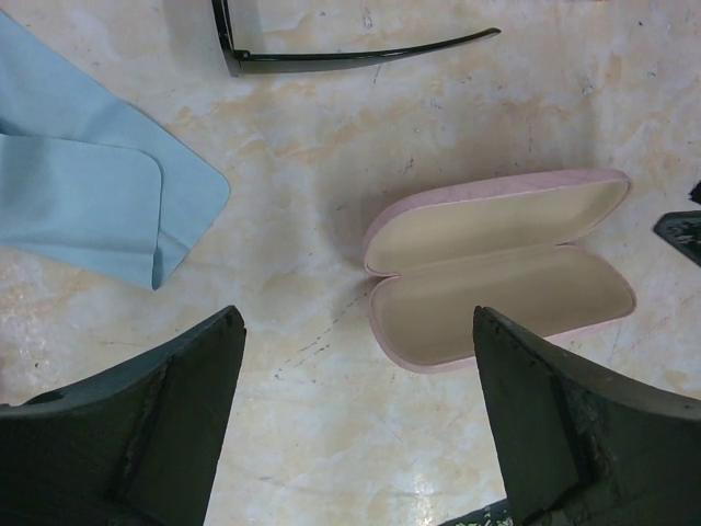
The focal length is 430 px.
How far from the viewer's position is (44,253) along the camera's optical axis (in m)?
0.195

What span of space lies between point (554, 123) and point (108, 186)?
0.260 meters

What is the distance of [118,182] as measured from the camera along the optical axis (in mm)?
199

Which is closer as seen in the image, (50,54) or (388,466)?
(50,54)

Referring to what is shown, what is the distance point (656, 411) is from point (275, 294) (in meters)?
0.189

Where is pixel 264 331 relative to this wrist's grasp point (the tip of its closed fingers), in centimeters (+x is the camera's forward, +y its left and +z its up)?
(8.0, 5.0, -1.7)

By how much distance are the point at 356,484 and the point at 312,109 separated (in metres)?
0.218

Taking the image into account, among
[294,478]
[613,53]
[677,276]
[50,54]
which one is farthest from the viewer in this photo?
[677,276]

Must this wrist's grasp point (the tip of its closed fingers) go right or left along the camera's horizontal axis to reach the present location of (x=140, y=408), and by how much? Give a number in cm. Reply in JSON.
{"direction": "left", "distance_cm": 4.1}

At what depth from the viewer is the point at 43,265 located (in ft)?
0.641

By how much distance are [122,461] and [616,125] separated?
1.088ft

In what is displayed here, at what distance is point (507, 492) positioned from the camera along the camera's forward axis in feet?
0.375

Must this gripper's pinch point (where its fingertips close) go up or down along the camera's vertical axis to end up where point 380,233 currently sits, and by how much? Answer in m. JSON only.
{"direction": "up", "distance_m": 0.034}

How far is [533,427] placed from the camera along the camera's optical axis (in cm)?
9.7

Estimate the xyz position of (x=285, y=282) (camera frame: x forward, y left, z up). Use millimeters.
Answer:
(230, 38, -10)

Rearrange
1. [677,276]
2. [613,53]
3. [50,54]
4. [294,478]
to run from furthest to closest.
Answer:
[677,276]
[613,53]
[294,478]
[50,54]

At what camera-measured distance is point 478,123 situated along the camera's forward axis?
0.256 metres

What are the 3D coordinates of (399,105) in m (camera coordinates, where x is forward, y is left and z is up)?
(0.240, -0.024, 0.089)

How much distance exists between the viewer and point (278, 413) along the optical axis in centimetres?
23.6

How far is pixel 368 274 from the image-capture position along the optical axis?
245 millimetres

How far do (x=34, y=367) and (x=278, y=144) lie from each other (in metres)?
0.158

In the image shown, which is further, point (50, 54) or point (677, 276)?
point (677, 276)

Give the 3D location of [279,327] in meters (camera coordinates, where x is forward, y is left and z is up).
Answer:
(0.232, 0.041, -0.034)

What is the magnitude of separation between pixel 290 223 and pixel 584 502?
0.182 metres

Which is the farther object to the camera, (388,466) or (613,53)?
(613,53)

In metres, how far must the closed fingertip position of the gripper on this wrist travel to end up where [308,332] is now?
0.094

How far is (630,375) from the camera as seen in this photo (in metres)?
0.315
